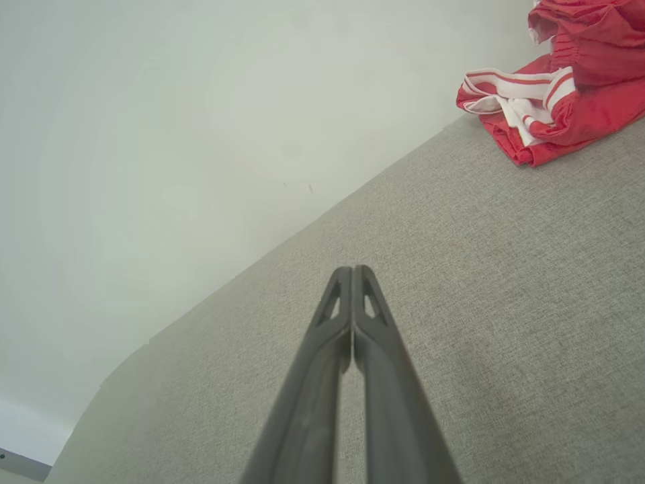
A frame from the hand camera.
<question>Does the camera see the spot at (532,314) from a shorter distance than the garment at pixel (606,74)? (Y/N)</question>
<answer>Y</answer>
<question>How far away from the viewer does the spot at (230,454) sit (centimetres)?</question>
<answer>Its depth is about 24.8 centimetres.</answer>
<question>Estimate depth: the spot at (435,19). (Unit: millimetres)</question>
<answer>Somewhere near 500 millimetres.</answer>
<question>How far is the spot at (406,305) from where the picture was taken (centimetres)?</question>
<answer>It's 23.2 centimetres away.</answer>
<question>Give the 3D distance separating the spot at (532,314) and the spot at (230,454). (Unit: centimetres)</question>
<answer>I get 23.7 centimetres.</answer>
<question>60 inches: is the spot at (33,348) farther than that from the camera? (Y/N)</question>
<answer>N</answer>
